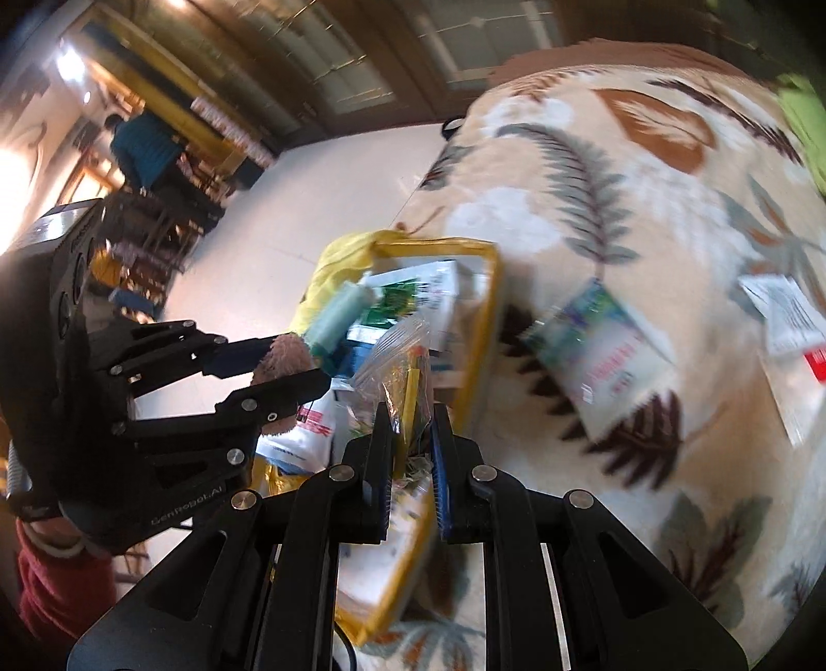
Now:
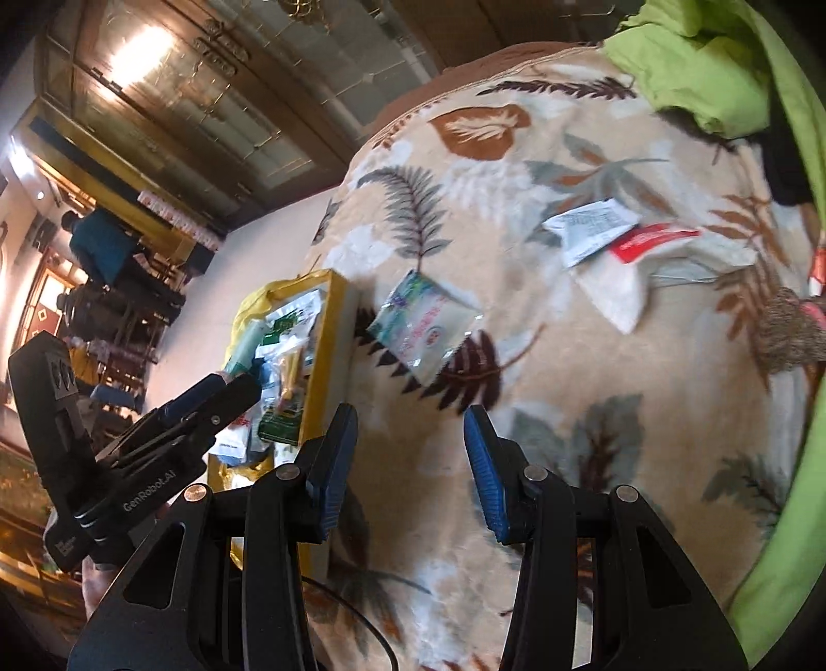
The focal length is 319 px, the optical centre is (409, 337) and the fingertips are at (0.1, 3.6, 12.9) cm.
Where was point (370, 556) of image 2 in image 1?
[460, 610]
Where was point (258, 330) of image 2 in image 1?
[356, 300]
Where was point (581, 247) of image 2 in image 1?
[783, 337]
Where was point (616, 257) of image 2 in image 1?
[810, 367]
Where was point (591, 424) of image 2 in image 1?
[731, 519]
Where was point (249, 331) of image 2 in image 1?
[342, 298]
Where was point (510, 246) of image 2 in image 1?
[710, 295]
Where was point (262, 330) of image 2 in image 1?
[362, 301]
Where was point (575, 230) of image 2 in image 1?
[776, 311]
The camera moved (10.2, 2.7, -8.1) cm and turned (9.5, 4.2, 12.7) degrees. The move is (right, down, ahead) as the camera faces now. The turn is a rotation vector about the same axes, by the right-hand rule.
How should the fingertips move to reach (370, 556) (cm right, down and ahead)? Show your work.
Match in image 1: (460, 610)
Lens distortion: too large to triangulate
Estimated depth: about 21.1 cm
Right of the camera: about -3.2 cm
Down from the camera: about 17.6 cm
From the fingertips = (right, down, depth) - fingertips = (-3.2, 17.6, 21.1) - (0.1, 3.6, 12.9) = (-3.3, 14.0, 8.2) cm
Between the fingers? no
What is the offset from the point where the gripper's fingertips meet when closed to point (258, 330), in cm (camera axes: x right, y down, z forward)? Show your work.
Match in image 1: (356, 300)
Lens distortion: too large to triangulate
Estimated depth: about 30.9 cm
Right of the camera: about -15.9 cm
Down from the camera: about -0.7 cm
From the fingertips = (right, down, depth) - fingertips = (-15.9, -0.7, 30.9) - (0.1, 3.6, 12.9) = (-16.0, -4.3, 18.0) cm
Between the fingers? no
